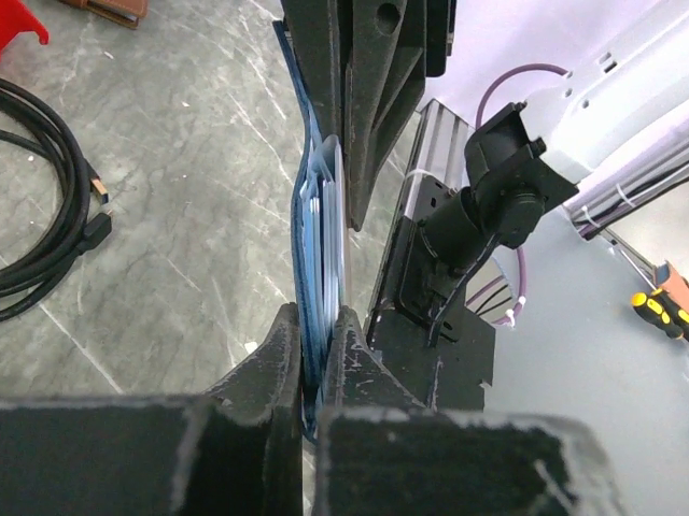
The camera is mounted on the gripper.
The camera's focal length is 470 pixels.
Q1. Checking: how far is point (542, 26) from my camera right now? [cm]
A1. 56.9 centimeters.

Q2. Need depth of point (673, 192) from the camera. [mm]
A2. 834 millimeters.

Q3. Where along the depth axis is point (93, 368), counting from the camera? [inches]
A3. 9.6 inches.

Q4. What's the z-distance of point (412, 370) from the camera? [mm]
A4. 365 millimeters.

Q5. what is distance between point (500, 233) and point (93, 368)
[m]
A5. 0.302 meters.

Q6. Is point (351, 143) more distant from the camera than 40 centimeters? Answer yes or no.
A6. No.

